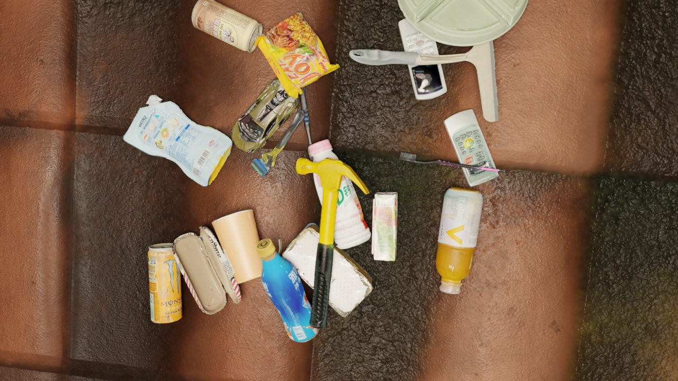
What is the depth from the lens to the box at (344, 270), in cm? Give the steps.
Opposite edges: (294, 238), (361, 301)
Actual size across the view ≈ 17.3 cm
Size in the image = √((361 - 294)² + (301 - 238)²) = 92 px
Focal length ≈ 490 px
Depth = focal length × actual size / size in the image = 490 × 17.3 / 92 = 92.1 cm
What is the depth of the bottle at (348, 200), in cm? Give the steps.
Opposite edges: (317, 141), (355, 245)
Actual size across the view ≈ 20.2 cm
Size in the image = √((355 - 317)² + (245 - 141)²) = 111 px
Depth = focal length × actual size / size in the image = 490 × 20.2 / 111 = 89.2 cm
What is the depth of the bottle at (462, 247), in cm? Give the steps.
Opposite edges: (465, 188), (449, 294)
Actual size across the view ≈ 19.2 cm
Size in the image = √((465 - 449)² + (294 - 188)²) = 107 px
Depth = focal length × actual size / size in the image = 490 × 19.2 / 107 = 87.9 cm
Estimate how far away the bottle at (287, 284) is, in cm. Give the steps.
Opposite edges: (260, 240), (311, 339)
Actual size across the view ≈ 19.9 cm
Size in the image = √((311 - 260)² + (339 - 240)²) = 111 px
Depth = focal length × actual size / size in the image = 490 × 19.9 / 111 = 87.8 cm
